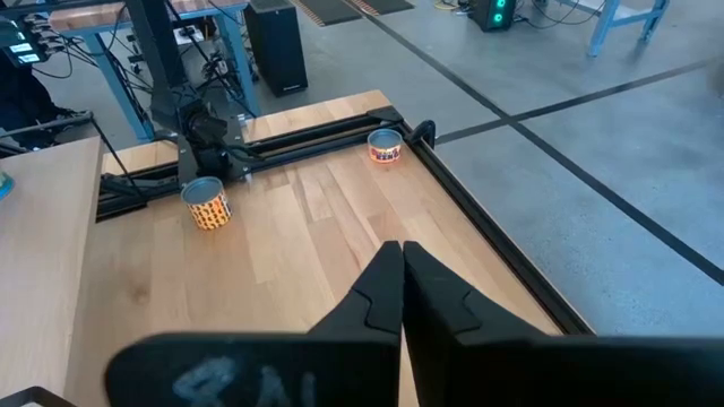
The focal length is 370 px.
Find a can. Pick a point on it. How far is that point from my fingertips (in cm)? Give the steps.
Where the fingertips would meet: pixel (398, 262), depth ≈ 10.9 cm
Can: pixel (201, 193), depth ≈ 57.6 cm
Ahead = object depth − fingertip depth = 57.6 − 10.9 = 46.7 cm
Right of the fingertips ≈ -26.4 cm
Down from the fingertips ≈ -2.7 cm
Distance = √(ahead² + right² + down²) = √(46.7² + (-26.4)² + (-2.7)²) = 53.7 cm
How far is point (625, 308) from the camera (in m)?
1.353
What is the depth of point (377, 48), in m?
3.246
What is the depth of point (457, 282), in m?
0.079
